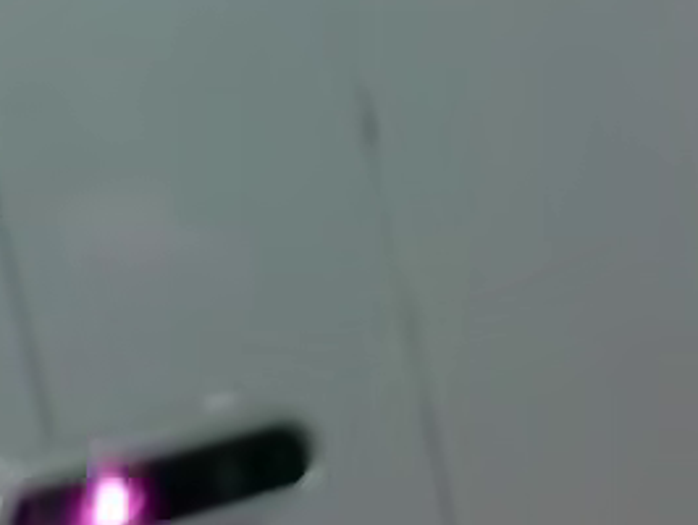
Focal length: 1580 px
- the surface at (116,269) distance from viewpoint: 46.1 inches
- camera depth of the surface at (132,355): 46.6 inches
- range to the surface at (494,237): 46.5 inches
- camera depth of the surface at (27,106): 44.9 inches
- 3D dist the surface at (116,269) to the surface at (594,368): 14.2 inches
- the surface at (90,206) depth (from camera): 45.6 inches
